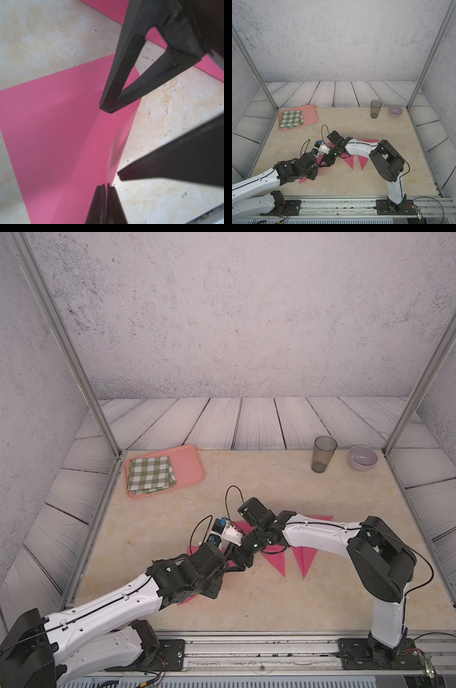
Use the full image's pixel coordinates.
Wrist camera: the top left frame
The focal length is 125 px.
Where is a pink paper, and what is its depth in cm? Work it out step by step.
Location: (53, 126)
Endpoints: (12, 166), (130, 128)
Size in pixels = √((130 − 12)² + (166 − 128)²) = 124 px
Actual size ≈ 15.5 cm
Depth = focal length × actual size ÷ size in pixels = 125 × 15.5 ÷ 124 = 15.6 cm
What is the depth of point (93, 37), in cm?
16.7
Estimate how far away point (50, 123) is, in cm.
15.8
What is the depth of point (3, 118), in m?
0.153
